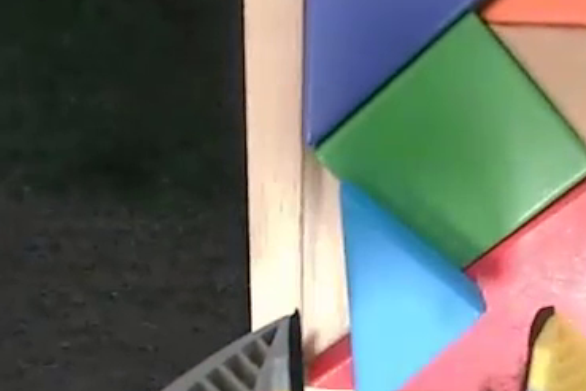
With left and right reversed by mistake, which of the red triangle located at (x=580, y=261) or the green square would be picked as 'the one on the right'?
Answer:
The green square.
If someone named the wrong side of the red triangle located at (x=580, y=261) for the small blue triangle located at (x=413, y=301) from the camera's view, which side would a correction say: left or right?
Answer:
Left.
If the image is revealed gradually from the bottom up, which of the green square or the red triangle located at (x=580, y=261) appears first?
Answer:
The red triangle.
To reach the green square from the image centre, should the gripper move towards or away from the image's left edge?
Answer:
Away from.
